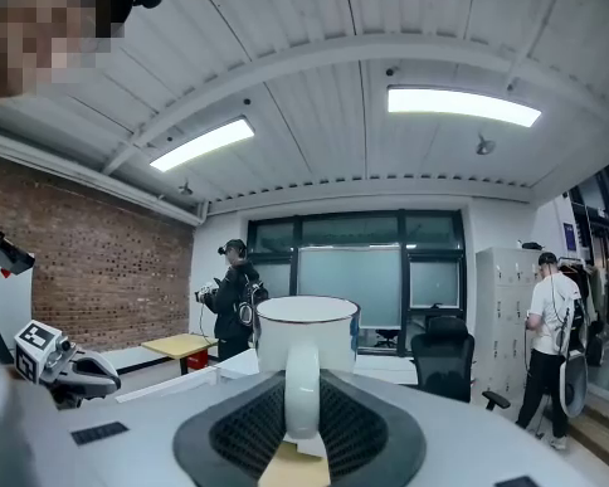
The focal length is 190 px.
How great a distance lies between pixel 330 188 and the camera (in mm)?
2883

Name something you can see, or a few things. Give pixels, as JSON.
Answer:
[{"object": "cup", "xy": [306, 320]}]

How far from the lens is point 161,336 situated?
2.502 metres

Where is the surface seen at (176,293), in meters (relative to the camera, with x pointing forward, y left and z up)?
(2.955, 2.287, -0.836)

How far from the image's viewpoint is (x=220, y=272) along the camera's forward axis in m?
3.170

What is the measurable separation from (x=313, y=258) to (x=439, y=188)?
2226 millimetres

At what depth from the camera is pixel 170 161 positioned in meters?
1.694

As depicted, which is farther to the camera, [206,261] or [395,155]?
[206,261]

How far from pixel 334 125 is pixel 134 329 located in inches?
146.23

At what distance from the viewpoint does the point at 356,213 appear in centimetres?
315.5

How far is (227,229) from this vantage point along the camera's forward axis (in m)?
3.332

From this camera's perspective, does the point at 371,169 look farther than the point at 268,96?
Yes

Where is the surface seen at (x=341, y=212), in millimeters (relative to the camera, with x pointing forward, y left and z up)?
(3219, -622, 538)

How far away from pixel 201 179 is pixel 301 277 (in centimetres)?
219.6

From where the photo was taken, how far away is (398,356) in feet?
7.862

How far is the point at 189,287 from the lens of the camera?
324.6 centimetres

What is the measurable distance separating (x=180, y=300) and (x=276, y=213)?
2335 mm

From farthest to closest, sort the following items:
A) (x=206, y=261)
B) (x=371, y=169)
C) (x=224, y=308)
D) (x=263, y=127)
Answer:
(x=206, y=261) > (x=371, y=169) > (x=263, y=127) > (x=224, y=308)
